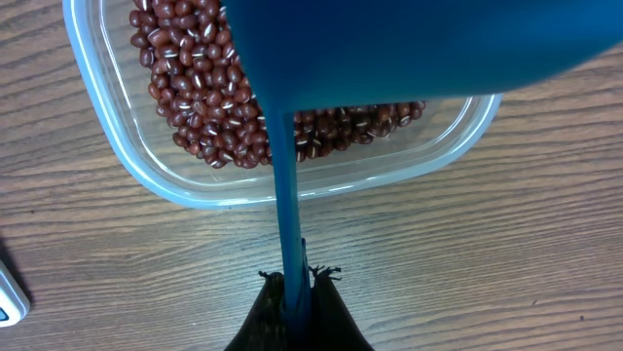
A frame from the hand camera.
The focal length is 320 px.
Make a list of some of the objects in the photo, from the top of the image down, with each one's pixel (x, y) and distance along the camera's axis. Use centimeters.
red bean: [134, 16], 12.3 cm
red bean: [146, 18], 12.5 cm
red bean: [189, 21], 12.4 cm
clear plastic container: [99, 31], 11.7 cm
red bean: [208, 31], 12.5 cm
red bean: [158, 37], 12.7 cm
red bean: [138, 40], 12.7 cm
red bean: [146, 57], 12.9 cm
red bean: [202, 64], 13.1 cm
red bean: [219, 77], 13.2 cm
red bean: [153, 90], 14.1 cm
red bean: [162, 110], 14.5 cm

